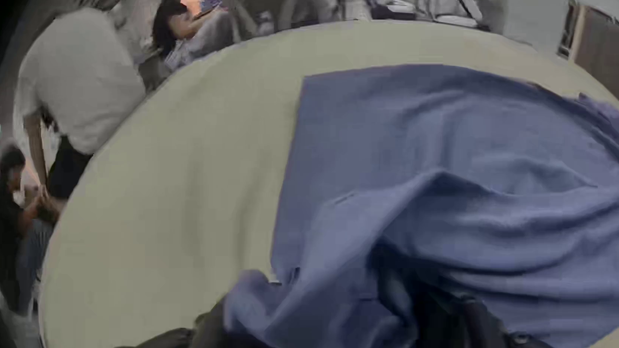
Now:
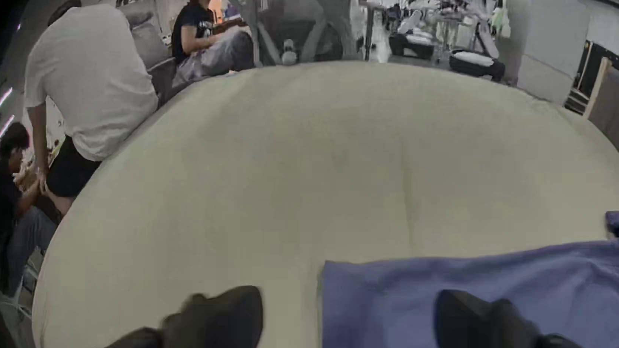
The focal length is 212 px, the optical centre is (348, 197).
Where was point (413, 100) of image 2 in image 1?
[380, 39]
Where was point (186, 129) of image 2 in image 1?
[175, 94]
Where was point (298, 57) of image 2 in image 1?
[275, 26]
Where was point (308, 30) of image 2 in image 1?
[282, 0]
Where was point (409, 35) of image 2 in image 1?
[390, 5]
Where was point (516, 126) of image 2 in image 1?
[486, 53]
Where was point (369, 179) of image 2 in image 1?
[332, 83]
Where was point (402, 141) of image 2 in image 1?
[365, 61]
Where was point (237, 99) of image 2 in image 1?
[221, 64]
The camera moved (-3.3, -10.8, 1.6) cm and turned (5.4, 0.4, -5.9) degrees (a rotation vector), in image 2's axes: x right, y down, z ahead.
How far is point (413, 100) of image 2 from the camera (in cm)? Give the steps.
Same point in image 1: (380, 39)
Lens distortion: too large to triangulate
Depth ≈ 42.4 cm
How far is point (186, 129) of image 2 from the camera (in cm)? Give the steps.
Same point in image 1: (175, 94)
Lens distortion: too large to triangulate
Depth ≈ 38.7 cm
